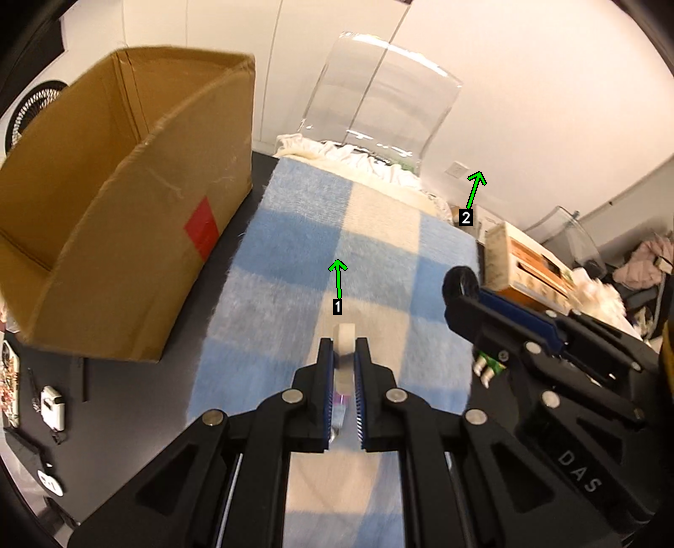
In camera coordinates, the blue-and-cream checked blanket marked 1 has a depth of 35 cm.
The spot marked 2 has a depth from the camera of 108 cm.
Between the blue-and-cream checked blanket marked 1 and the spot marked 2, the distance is 112 cm.
